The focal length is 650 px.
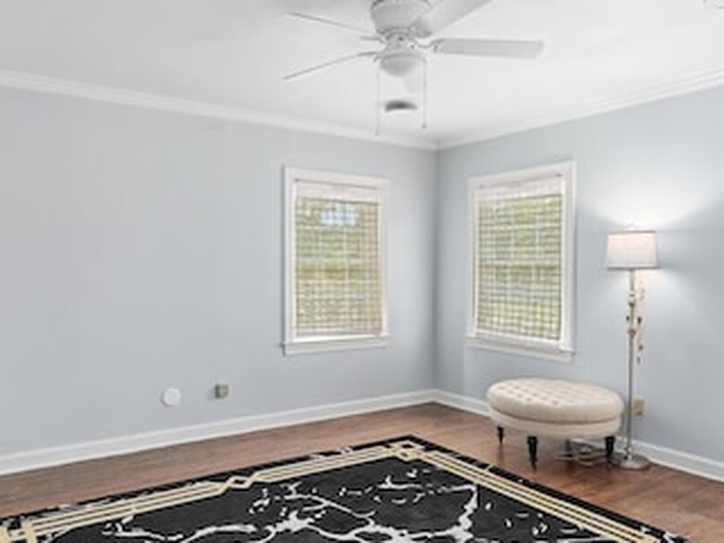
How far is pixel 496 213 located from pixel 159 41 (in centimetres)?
351

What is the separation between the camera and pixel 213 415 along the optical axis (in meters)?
5.26

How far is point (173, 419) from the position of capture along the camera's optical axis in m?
5.05

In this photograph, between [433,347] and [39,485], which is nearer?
[39,485]

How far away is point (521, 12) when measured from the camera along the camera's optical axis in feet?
11.0

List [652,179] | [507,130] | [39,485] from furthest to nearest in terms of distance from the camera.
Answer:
[507,130], [652,179], [39,485]

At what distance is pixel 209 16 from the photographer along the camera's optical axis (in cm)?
335

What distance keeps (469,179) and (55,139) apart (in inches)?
145

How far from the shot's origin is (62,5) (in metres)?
3.21

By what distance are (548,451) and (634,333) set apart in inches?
42.9

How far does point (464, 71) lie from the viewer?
4341 mm

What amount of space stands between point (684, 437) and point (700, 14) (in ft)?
9.24

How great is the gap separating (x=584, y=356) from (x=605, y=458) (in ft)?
2.83

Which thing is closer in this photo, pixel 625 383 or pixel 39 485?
pixel 39 485

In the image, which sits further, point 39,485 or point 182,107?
point 182,107

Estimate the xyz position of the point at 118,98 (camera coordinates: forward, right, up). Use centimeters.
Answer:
(474, -181, 128)

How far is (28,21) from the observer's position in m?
3.41

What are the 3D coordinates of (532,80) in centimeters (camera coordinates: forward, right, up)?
(456, 118, 133)

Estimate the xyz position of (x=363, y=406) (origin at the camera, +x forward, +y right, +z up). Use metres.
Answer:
(6.16, 0.00, -1.29)

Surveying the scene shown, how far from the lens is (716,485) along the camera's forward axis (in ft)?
14.2

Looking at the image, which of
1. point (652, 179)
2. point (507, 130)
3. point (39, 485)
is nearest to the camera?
point (39, 485)

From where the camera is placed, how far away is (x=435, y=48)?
3203mm

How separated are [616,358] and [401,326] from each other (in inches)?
83.1
